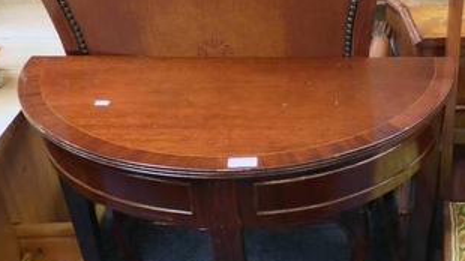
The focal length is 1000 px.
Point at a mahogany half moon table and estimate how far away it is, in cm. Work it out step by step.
Pixel: (237, 162)
Opposite edges: (48, 153), (435, 171)
Size in the image = √((435 − 48)² + (171 − 153)²) = 387 px
Real size ≈ 61.2 cm
Distance from the camera = focal length × real size ÷ size in the image = 1000 × 61.2 ÷ 387 = 158.1 cm
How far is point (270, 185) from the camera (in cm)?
150.7
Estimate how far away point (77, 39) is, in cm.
188.1
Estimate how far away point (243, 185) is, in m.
1.503
